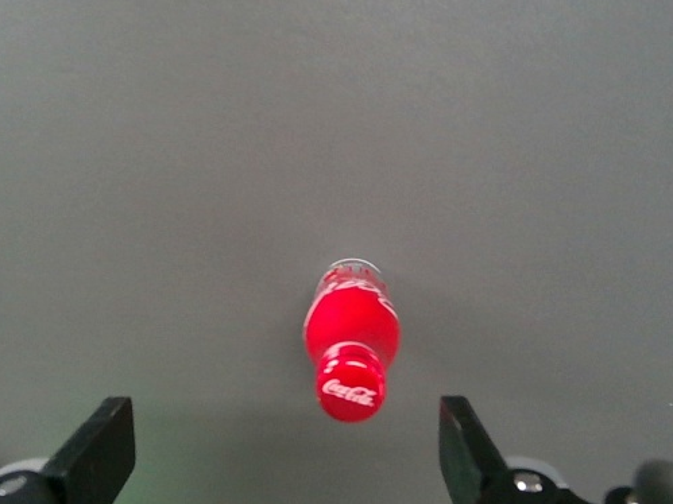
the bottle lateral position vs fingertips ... Right 2.7 cm.
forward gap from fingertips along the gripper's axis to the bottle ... 9.7 cm.
